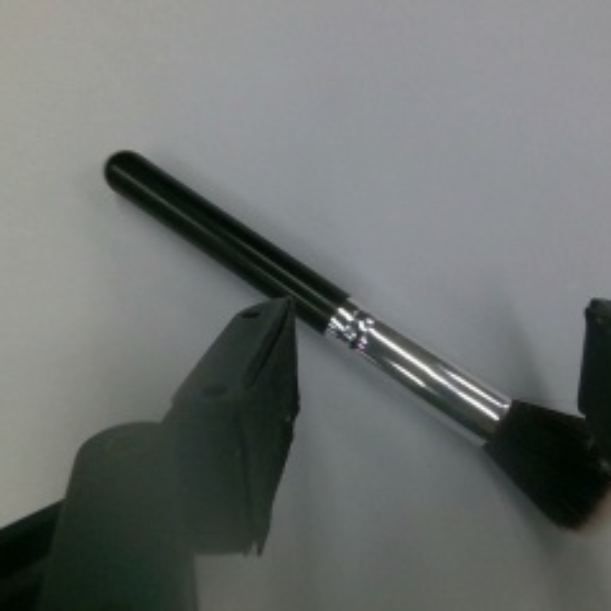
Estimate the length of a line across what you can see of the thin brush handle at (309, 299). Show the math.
Actual size ~ 11.8 cm
Edge pixels: (107, 167), (498, 424)
Apparent size = sqrt((498 - 107)**2 + (424 - 167)**2) = 468 px
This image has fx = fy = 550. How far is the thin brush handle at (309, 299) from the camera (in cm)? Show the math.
Depth = focal length * actual size / apparent size = 550 * 11.8 / 468 = 13.9 cm
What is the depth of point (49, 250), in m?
0.150
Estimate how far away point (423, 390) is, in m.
0.132
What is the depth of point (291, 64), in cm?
15.3
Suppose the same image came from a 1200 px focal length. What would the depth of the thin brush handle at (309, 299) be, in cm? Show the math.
Depth = focal length * actual size / apparent size = 1200 * 11.8 / 468 = 30.3 cm
